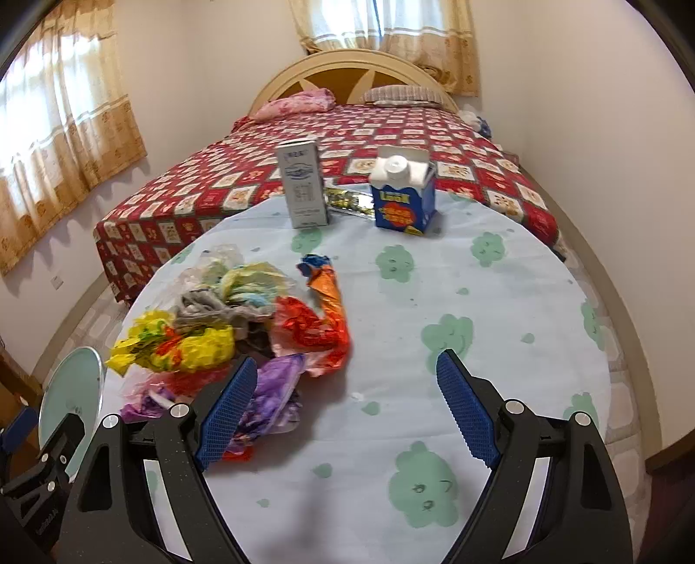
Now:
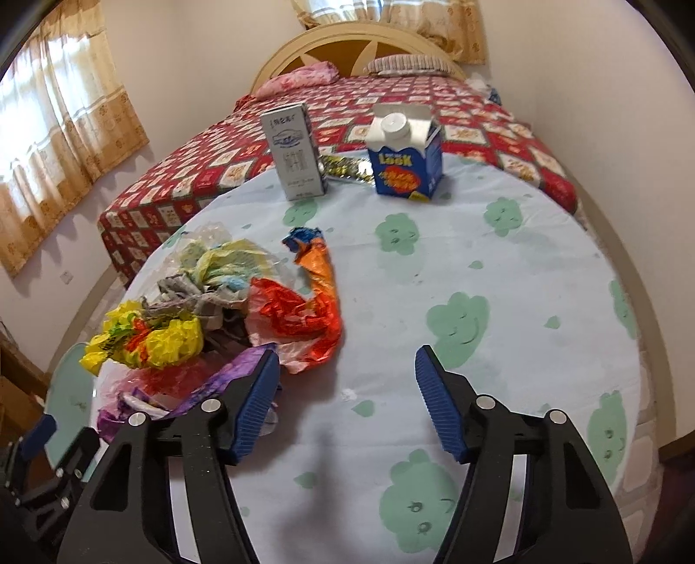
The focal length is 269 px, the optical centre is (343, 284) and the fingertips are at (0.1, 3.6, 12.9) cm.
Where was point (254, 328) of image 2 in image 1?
[277, 340]
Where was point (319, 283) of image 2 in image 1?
[330, 303]
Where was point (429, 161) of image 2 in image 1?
[425, 199]
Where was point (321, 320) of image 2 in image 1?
[336, 334]
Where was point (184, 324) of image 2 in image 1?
[219, 332]
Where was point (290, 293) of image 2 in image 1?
[309, 310]
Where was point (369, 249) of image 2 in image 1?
[371, 276]
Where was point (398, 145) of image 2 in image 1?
[399, 185]
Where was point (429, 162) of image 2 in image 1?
[424, 200]
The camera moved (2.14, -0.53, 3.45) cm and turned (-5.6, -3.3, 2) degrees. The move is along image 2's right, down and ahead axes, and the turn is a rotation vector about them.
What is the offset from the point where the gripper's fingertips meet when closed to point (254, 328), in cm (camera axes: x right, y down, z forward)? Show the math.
In image 1: (277, 340)
Lens distortion: small
With the camera's turn undone = (277, 340) rotated by (5.6, 3.3, -2) degrees = (296, 314)
Shift in x = 296 − 254 = 42 px
Pixels from centre = 296 − 343 = -47 px
Depth = (focal length × move right − pixels from centre × move ahead) / shift = (269 × 2.14 − (-47) × 3.45) / 42 = (575.66 − (-162.15)) / 42 = 737.81 / 42 = 17.6 cm
Right of the camera ≈ -6.1 cm
Down from the camera ≈ 3.0 cm
Offset = (right, down, depth) − fingertips = (-6.1, 3.0, 17.6) − (0.1, 3.6, 12.9) = (-6.2, -0.6, 4.7) cm
Between the fingers? no
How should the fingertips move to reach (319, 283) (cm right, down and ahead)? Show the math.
In image 1: (330, 303)
Lens distortion: small
With the camera's turn undone = (330, 303) rotated by (5.6, 3.3, -2) degrees = (346, 277)
Shift in x = 346 − 319 = 27 px
Pixels from centre = 346 − 343 = 3 px
Depth = (focal length × move right − pixels from centre × move ahead) / shift = (269 × 2.14 − 3 × 3.45) / 27 = (575.66 − 10.35) / 27 = 565.31 / 27 = 20.9 cm
Right of the camera = (x − centre x) × depth / focal length = (319 − 343) × 20.9 / 269 = -1.9 cm
Down from the camera = (y − centre y) × depth / focal length = (283 − 284) × 20.9 / 269 = -0.1 cm
Offset = (right, down, depth) − fingertips = (-1.9, -0.1, 20.9) − (0.1, 3.6, 12.9) = (-2.0, -3.7, 8.0) cm
Between the fingers? no
